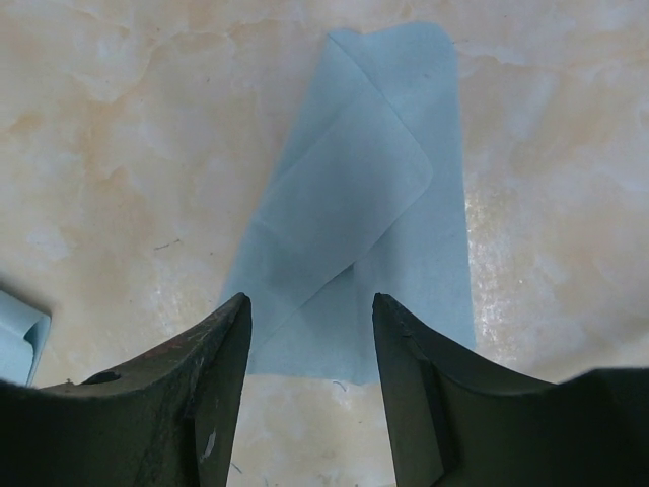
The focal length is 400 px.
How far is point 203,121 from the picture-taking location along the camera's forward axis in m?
0.155

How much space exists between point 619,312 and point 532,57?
10.2 cm

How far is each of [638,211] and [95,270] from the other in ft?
0.715

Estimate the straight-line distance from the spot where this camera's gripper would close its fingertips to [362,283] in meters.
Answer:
0.022

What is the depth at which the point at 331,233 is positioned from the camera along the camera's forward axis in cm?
15.4

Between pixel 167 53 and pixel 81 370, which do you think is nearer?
pixel 167 53

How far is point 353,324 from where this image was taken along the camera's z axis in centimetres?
16.2

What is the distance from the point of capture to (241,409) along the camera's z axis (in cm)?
17.6

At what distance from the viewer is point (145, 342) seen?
175 mm

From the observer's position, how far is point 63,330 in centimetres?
17.9

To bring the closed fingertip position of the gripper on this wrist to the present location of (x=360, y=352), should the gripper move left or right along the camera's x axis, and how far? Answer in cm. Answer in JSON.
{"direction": "right", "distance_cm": 1.9}

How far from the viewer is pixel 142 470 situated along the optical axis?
6.1 centimetres

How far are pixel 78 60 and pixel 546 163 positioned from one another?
0.606 feet

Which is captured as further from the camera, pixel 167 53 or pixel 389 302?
pixel 167 53

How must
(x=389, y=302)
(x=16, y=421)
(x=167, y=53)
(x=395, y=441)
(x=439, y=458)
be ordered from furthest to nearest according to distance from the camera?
1. (x=167, y=53)
2. (x=389, y=302)
3. (x=395, y=441)
4. (x=439, y=458)
5. (x=16, y=421)

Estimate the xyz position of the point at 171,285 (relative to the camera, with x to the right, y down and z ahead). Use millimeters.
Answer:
(-65, 17, 169)

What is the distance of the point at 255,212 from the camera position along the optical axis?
159mm

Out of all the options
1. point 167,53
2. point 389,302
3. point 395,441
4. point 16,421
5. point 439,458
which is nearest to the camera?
point 16,421

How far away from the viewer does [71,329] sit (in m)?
0.178

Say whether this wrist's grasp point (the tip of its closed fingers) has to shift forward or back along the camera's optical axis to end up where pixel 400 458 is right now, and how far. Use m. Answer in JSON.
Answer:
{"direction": "back", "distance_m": 0.046}

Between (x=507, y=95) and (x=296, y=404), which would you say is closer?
(x=507, y=95)

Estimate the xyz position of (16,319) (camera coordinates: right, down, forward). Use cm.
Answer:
(-13.1, 3.1, 16.8)

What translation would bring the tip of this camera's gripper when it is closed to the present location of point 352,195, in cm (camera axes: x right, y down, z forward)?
(1.4, -4.0, 0.2)

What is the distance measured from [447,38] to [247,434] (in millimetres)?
181

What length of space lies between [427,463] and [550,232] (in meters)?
0.107

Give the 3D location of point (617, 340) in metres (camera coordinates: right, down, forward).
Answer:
(0.114, 0.037, 0.154)

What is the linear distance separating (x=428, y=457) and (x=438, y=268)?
3.41 inches
